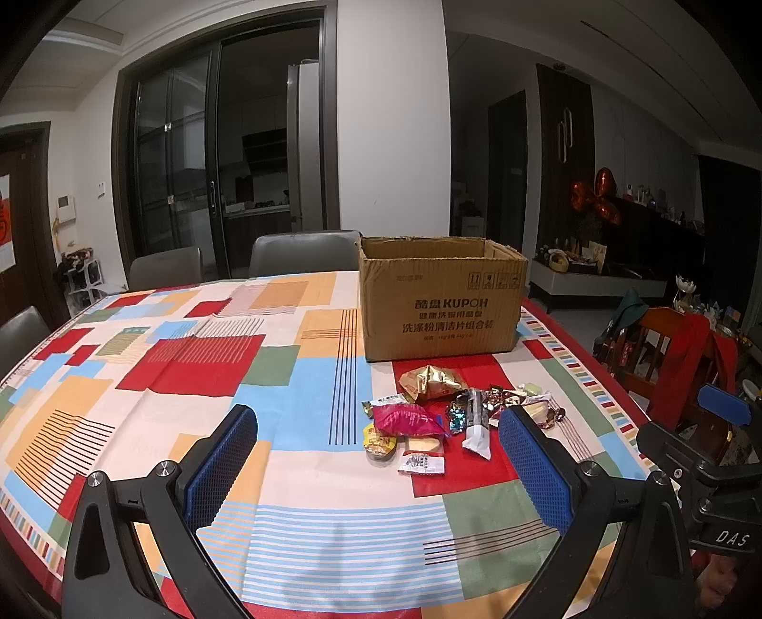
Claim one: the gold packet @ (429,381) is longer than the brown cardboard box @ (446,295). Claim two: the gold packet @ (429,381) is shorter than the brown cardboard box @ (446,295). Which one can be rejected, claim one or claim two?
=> Claim one
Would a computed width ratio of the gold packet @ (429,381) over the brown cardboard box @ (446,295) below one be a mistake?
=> No
